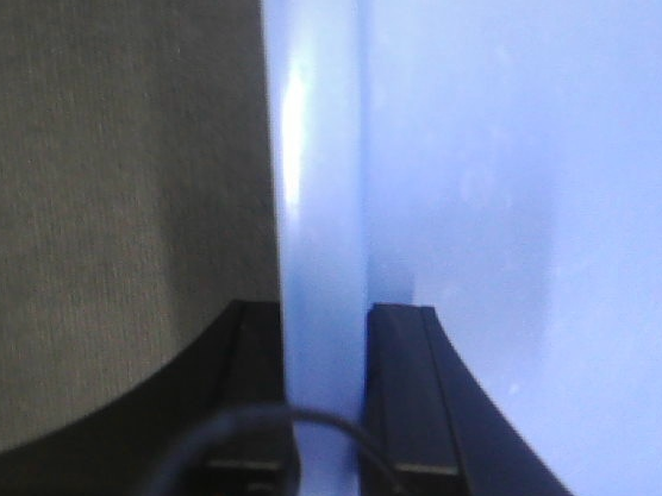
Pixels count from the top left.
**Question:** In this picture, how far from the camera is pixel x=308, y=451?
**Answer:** 0.092 m

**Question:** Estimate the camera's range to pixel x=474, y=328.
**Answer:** 0.151 m

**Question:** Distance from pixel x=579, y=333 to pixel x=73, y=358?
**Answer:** 0.188 m

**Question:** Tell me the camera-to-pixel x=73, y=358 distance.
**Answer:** 0.237 m

